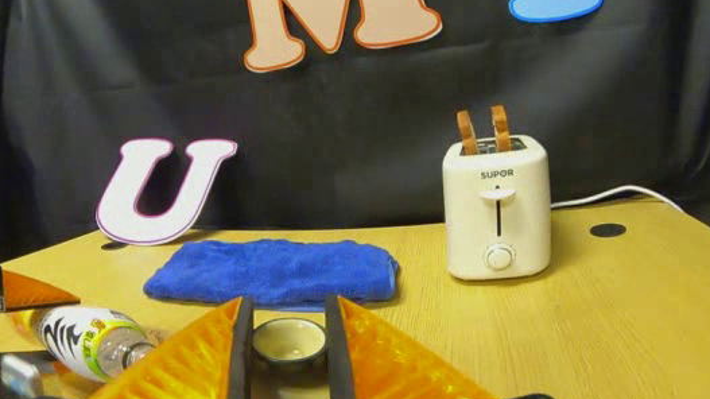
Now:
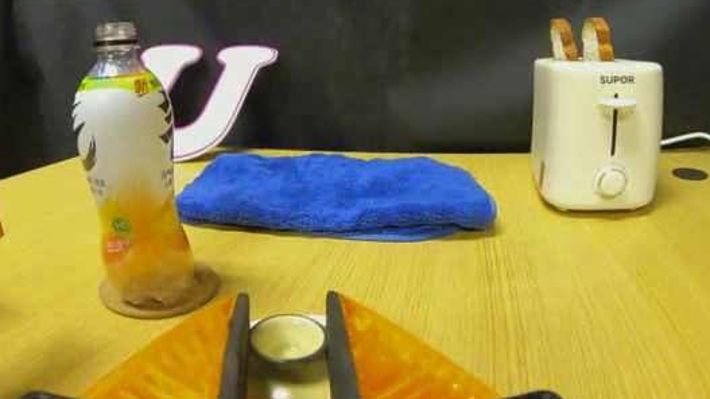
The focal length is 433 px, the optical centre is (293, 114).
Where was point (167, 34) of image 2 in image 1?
[141, 129]
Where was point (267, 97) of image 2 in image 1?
[233, 185]
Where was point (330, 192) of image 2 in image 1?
[266, 274]
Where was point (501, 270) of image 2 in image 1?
hidden
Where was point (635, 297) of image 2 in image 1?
[494, 360]
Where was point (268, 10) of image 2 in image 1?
[226, 107]
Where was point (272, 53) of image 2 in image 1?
[232, 146]
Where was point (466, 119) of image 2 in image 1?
[405, 195]
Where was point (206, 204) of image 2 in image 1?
[170, 285]
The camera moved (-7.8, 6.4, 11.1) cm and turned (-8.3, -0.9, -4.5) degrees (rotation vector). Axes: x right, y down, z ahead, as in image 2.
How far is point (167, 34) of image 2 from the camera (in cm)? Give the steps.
Same point in image 1: (141, 129)
Lens distortion: too large to triangulate
Depth ≈ 87.4 cm
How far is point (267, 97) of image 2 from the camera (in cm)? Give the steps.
Same point in image 1: (233, 185)
Lens distortion: too large to triangulate
Depth ≈ 81.9 cm
